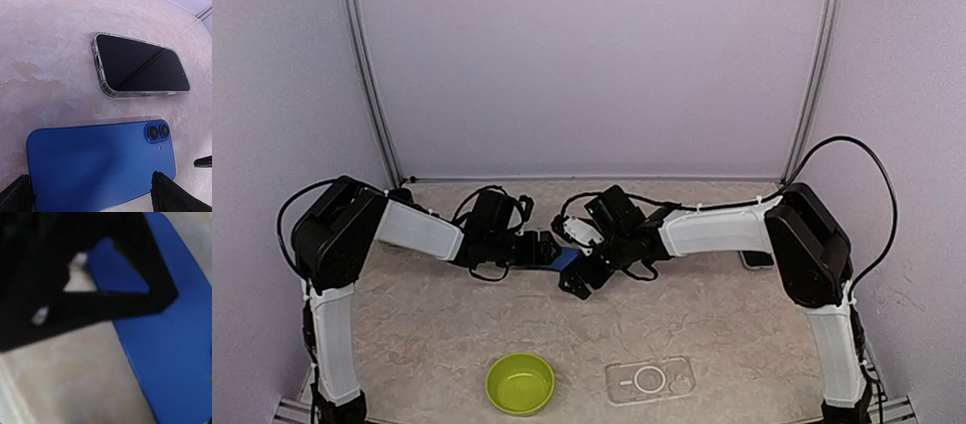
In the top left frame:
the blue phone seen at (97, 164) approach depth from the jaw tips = 0.9 in
